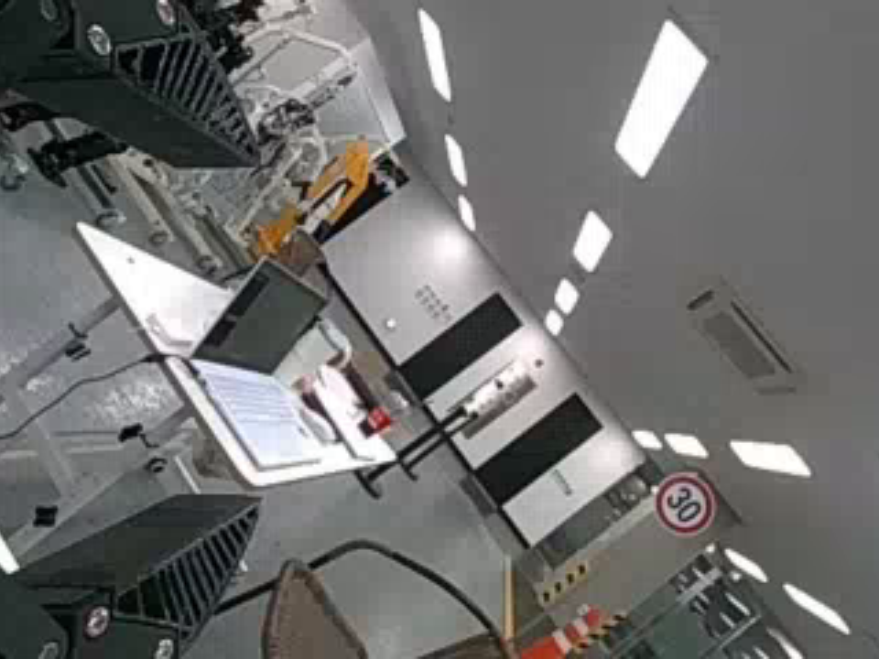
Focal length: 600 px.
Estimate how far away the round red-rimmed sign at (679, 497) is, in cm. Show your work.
True size ≈ 47.8 cm
Edge pixels: (663, 481), (708, 526)
Size in the image = √((708 − 663)² + (526 − 481)²) = 64 px
Distance = focal length × true size / size in the image = 600 × 47.8 / 64 = 448.1 cm
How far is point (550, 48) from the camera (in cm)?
385.3
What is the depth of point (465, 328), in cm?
936.4
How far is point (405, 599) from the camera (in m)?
3.74
